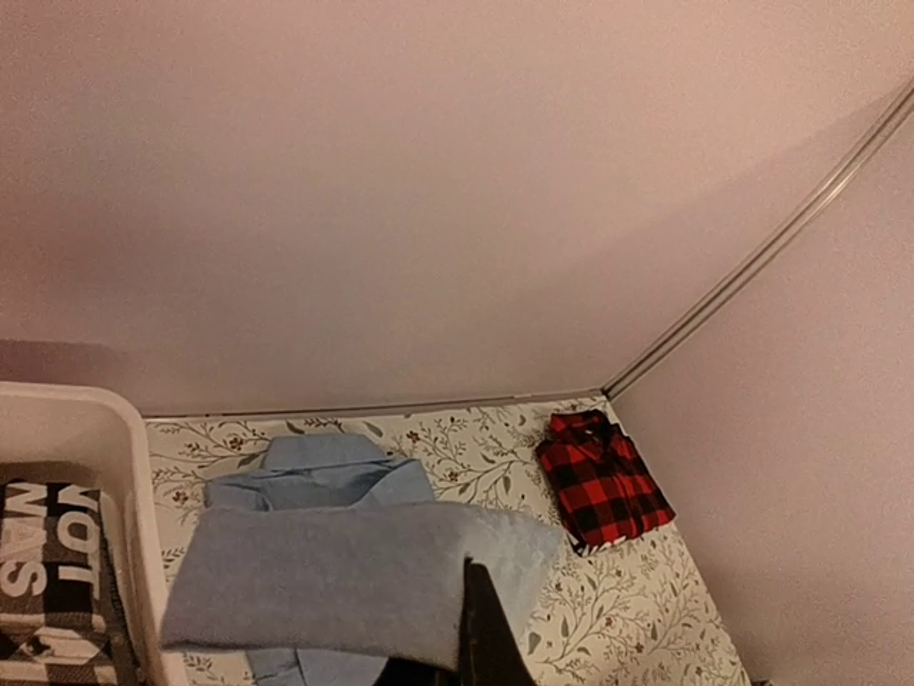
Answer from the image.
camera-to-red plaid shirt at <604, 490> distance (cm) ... 70.4
